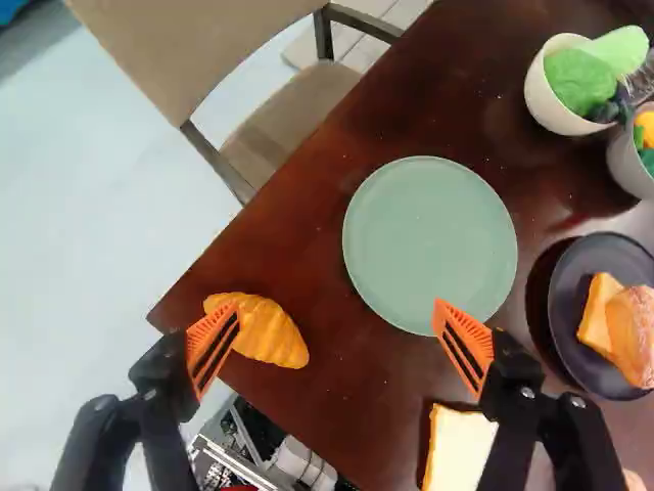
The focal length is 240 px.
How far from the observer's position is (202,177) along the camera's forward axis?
1105 mm

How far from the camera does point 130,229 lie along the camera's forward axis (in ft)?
3.43

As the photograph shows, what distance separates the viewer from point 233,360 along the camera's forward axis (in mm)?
311

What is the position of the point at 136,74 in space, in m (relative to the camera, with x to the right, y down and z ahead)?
(-0.330, -0.297, 0.387)

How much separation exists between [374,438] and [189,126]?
67.2 cm

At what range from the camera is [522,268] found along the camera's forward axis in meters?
0.37

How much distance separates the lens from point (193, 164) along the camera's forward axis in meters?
1.11

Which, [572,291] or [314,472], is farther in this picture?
[314,472]

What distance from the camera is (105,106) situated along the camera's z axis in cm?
111.4

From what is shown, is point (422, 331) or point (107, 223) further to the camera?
point (107, 223)

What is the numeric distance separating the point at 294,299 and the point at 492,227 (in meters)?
0.31

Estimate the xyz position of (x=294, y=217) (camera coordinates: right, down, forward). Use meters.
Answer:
(-0.061, -0.054, 0.349)

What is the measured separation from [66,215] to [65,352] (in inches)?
22.81

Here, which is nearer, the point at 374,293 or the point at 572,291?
the point at 374,293

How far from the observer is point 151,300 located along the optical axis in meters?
1.02

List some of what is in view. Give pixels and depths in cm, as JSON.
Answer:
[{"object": "table", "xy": [342, 408], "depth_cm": 31.7}, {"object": "empty green plate", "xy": [429, 246], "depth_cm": 35.7}, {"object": "croissant", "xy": [270, 337], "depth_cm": 28.2}, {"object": "dark plate", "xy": [567, 296], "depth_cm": 36.6}, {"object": "pale bowl", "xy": [547, 94], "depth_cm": 35.6}]

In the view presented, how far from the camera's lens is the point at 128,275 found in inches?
40.19

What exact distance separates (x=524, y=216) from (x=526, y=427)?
39.4cm
